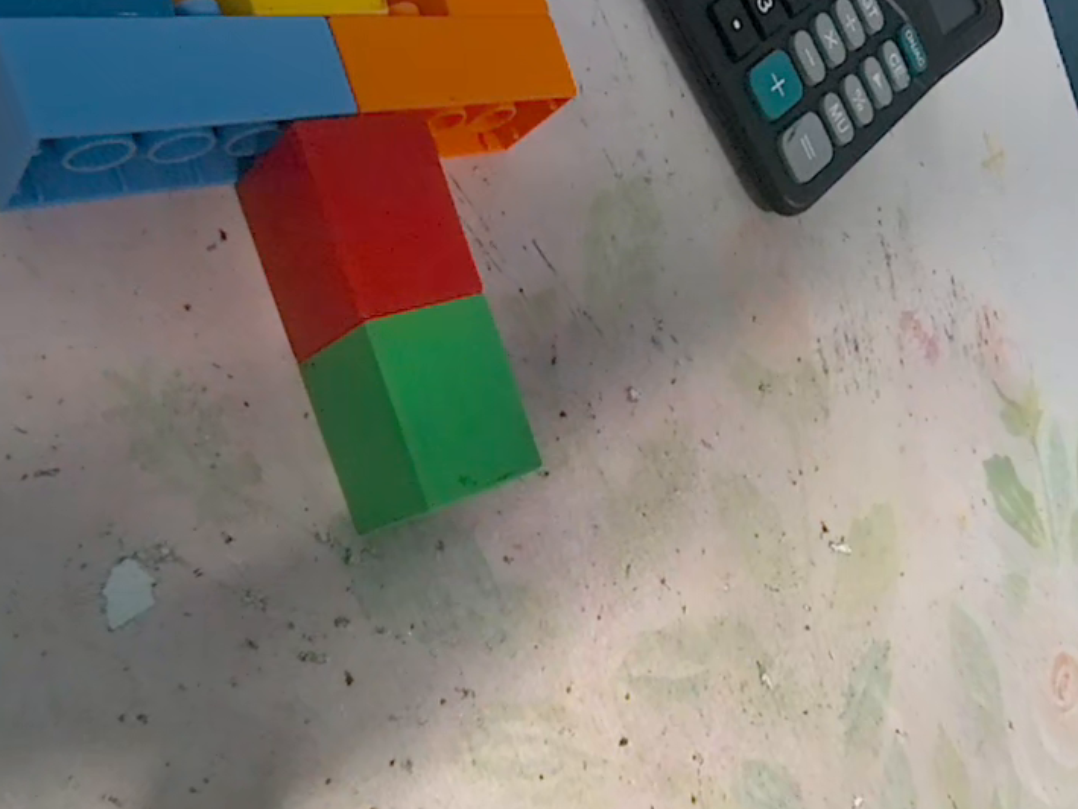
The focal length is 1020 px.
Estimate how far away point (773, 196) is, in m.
0.34
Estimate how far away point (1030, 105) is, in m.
0.50
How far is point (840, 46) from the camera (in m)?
0.35
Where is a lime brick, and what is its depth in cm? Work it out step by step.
Pixel: (423, 420)
Opposite edges: (324, 441), (512, 377)
Apparent size = sqrt((512 - 324)^2 + (441 - 377)^2) = 199 px
True size: about 4.3 cm
Depth = focal length * true size / apparent size = 1020 * 4.3 / 199 = 22.0 cm
